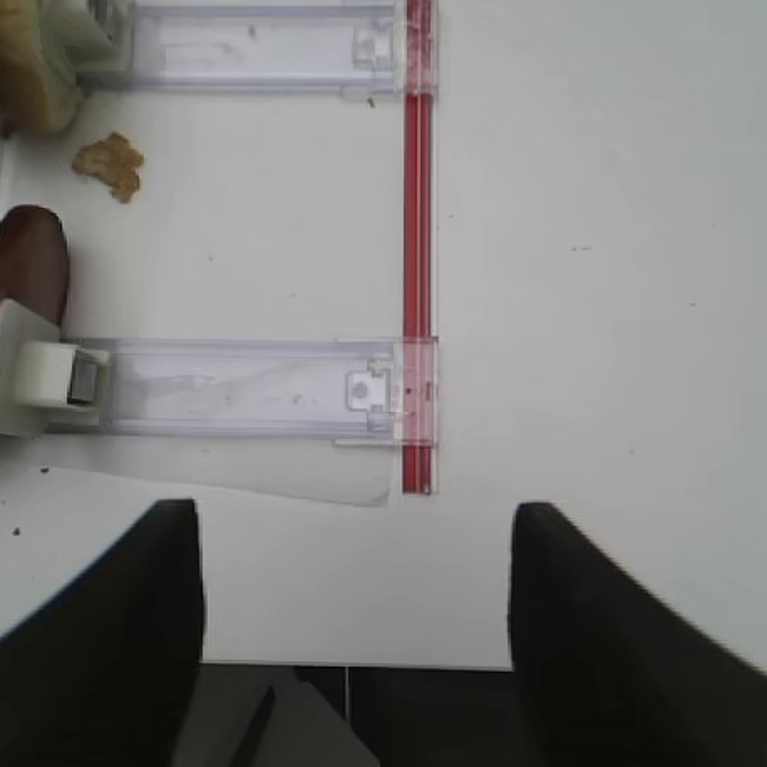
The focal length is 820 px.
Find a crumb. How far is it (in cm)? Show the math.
Location: (109, 159)
Endpoints: (86, 146), (139, 181)
Apparent span = √((139 − 86)² + (181 − 146)²) = 64 px
Physical span ≈ 2.4 cm
Distance from the camera = focal length × physical span ÷ apparent span = 820 × 2.4 ÷ 64 = 30.8 cm
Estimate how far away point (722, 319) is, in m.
0.289
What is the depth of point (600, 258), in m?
0.294
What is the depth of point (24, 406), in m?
0.254
